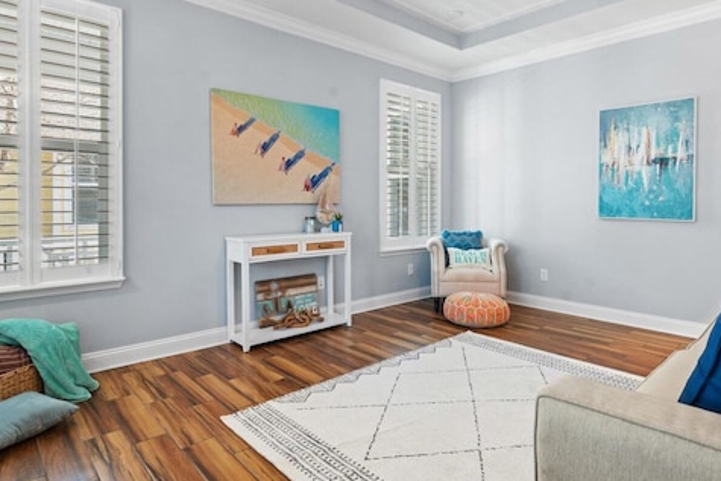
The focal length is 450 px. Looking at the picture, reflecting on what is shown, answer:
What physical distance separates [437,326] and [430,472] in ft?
7.14

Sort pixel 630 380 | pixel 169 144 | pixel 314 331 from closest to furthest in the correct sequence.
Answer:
pixel 630 380, pixel 169 144, pixel 314 331

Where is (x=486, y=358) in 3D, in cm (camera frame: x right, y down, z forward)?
(89, 82, 315)

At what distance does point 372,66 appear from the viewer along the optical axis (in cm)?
450

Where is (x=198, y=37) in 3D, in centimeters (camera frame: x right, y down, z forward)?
(-119, -151, 338)

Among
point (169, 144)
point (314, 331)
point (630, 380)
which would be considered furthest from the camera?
point (314, 331)

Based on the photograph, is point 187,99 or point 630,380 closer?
point 630,380

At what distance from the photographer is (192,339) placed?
11.6ft

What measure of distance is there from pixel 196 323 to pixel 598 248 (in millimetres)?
3555

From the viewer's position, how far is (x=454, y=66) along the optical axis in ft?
16.4

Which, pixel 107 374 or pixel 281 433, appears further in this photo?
pixel 107 374

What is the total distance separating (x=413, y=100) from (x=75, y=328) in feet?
12.2

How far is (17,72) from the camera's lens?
9.04 ft

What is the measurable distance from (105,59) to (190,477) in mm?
2587

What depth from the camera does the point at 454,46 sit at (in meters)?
4.44

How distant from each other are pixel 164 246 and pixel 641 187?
3.90 meters

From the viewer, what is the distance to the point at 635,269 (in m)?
3.90

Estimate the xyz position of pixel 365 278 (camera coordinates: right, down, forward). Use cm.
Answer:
(6, 37, 464)

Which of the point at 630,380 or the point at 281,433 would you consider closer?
the point at 281,433

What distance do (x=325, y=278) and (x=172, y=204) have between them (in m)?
1.52

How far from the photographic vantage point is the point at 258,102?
3.72 metres

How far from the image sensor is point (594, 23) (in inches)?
146

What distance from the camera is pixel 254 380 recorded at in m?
2.95
